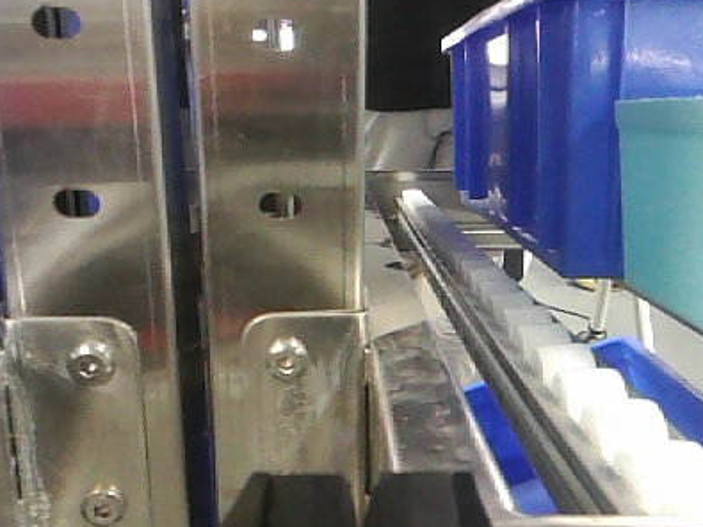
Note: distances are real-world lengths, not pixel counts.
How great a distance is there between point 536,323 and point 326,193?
0.802 ft

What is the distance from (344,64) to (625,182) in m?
0.281

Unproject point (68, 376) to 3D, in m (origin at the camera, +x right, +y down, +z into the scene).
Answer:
(-0.087, 0.035, 0.269)

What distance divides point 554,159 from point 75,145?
33.9 centimetres

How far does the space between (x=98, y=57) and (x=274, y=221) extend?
0.245 ft

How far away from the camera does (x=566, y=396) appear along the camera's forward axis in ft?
1.154

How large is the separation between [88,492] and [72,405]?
2.7 centimetres

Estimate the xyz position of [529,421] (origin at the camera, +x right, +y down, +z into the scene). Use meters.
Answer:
(0.071, 0.063, 0.353)

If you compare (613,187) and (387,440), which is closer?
(387,440)

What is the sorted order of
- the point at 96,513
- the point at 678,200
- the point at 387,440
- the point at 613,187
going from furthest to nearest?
1. the point at 613,187
2. the point at 678,200
3. the point at 96,513
4. the point at 387,440

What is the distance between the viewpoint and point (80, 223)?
26.1 cm

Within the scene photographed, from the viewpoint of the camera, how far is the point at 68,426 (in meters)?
0.266

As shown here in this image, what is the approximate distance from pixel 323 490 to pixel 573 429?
0.780 ft

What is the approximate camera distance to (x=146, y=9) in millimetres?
234

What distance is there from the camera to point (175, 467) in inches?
10.65

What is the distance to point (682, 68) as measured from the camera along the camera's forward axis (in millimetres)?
496

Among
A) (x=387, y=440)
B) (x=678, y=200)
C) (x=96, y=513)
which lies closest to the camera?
(x=387, y=440)

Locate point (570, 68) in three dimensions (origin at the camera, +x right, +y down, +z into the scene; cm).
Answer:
(12.3, -10.9, 49.7)

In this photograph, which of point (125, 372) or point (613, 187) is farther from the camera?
point (613, 187)

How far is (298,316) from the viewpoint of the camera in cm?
27.5

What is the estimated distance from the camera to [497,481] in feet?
0.571

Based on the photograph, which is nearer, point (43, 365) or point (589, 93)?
point (43, 365)

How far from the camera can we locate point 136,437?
257 millimetres
